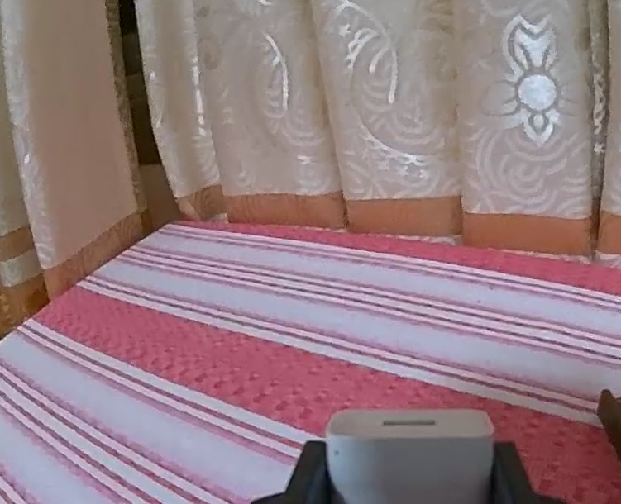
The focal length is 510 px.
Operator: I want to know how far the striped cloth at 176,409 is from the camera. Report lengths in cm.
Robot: 24.6 centimeters.
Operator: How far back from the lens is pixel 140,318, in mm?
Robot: 338 millimeters.
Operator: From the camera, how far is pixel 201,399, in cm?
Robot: 25.0 centimeters.
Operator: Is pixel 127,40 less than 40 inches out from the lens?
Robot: Yes.
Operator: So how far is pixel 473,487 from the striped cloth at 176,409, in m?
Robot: 0.185 meters.
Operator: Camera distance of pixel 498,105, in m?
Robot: 0.299 meters.
